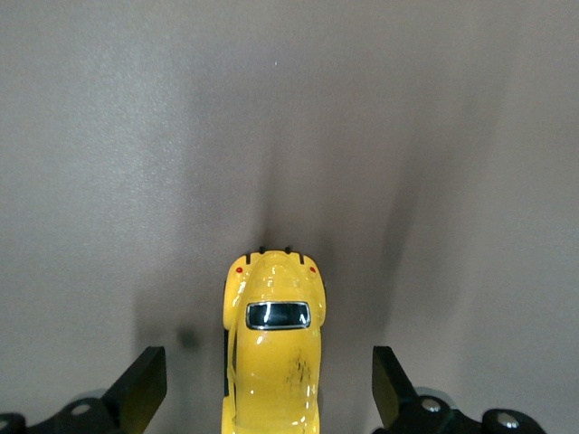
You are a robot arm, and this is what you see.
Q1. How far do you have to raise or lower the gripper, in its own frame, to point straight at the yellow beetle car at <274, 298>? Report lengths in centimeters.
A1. Up 3.5 cm.

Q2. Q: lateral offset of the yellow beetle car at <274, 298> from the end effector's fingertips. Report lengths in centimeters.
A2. Right 0.4 cm.

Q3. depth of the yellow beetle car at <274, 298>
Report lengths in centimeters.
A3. 13.4 cm.

